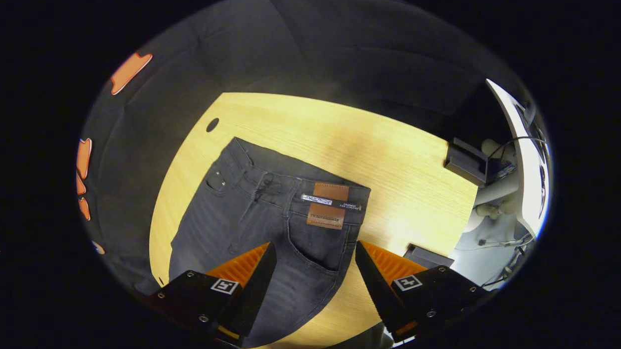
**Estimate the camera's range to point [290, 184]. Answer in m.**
0.221 m

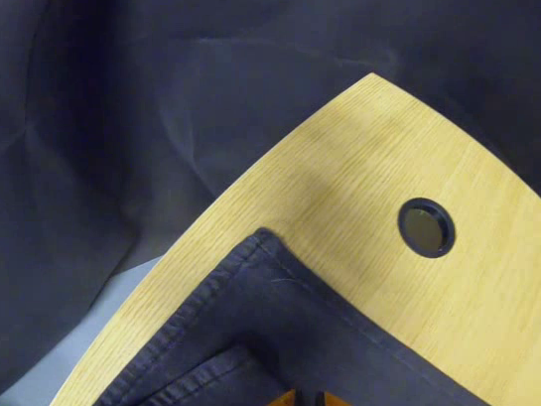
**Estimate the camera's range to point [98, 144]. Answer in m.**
0.518 m

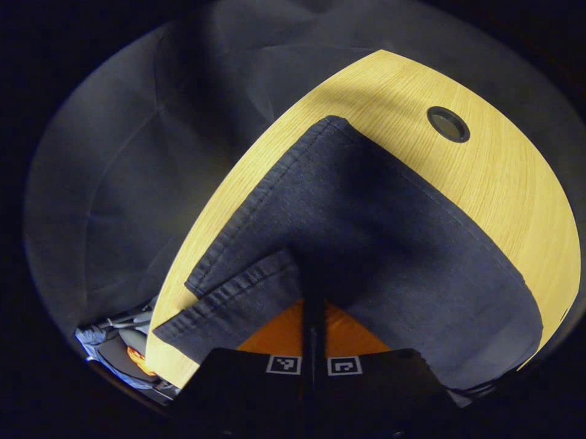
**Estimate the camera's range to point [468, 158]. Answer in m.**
0.137 m

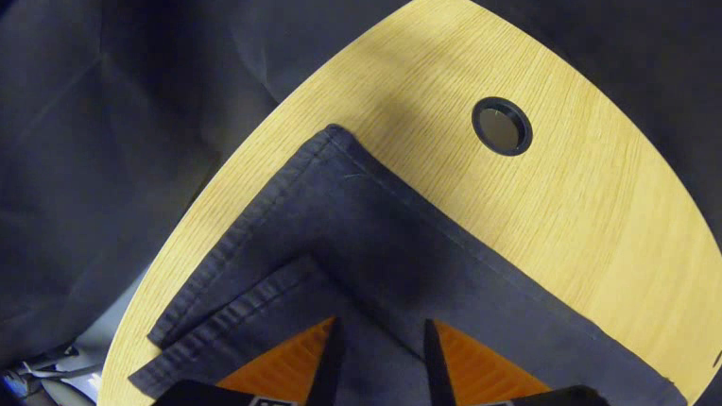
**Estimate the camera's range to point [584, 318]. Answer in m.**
0.202 m

